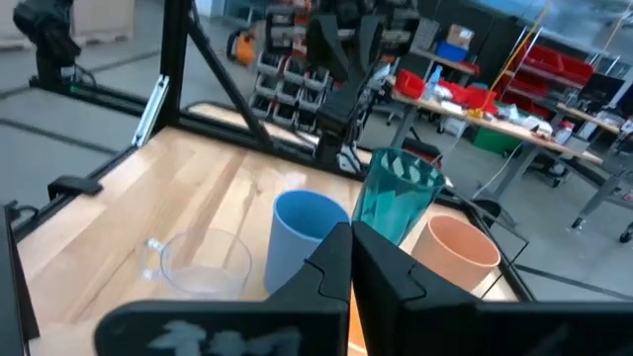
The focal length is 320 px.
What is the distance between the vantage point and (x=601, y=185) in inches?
117.61

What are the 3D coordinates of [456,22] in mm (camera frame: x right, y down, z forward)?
(1815, -2067, 4172)

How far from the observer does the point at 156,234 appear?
0.43m

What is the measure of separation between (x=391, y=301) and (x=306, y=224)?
0.30 m

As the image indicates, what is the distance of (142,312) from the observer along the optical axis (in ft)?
0.11

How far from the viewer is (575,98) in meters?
3.85

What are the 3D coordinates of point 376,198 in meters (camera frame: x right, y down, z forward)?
(0.067, 0.021, 0.372)

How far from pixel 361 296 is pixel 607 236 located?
4.28 m

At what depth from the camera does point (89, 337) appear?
261 mm

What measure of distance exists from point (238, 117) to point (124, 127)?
1.82 metres

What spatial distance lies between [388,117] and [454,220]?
12.685 feet

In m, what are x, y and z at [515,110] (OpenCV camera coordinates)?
(1.660, -0.584, 2.671)

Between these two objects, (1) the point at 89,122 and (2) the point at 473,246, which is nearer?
(2) the point at 473,246

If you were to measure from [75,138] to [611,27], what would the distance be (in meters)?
6.20

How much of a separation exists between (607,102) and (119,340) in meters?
4.73

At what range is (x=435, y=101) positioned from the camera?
7.469 feet

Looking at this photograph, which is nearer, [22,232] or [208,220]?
[22,232]

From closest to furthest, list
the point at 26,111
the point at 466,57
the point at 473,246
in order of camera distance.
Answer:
the point at 473,246, the point at 26,111, the point at 466,57

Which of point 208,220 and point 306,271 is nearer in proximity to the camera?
point 306,271

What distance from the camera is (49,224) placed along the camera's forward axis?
0.39 m

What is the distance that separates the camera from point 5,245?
16.5 centimetres

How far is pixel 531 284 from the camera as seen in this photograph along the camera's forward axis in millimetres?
2099

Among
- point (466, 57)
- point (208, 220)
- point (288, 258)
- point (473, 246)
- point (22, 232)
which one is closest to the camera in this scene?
point (288, 258)
